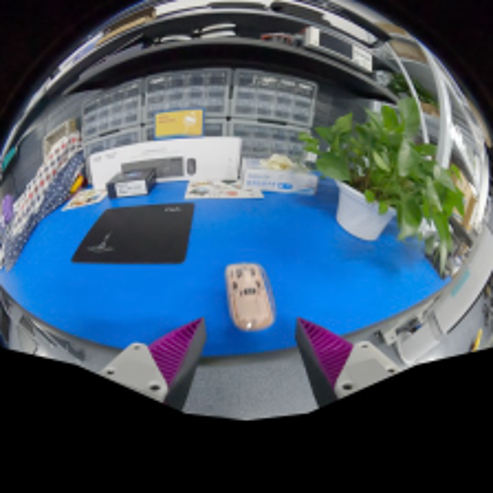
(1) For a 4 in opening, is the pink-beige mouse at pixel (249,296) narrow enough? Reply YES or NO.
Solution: YES
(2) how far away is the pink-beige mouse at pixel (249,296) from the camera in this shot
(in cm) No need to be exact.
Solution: 24 cm
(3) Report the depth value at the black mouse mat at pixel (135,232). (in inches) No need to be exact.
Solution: 14 in
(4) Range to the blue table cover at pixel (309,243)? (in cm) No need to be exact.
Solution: 37 cm
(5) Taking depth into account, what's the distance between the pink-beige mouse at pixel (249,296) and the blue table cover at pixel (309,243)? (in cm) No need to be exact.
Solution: 19 cm
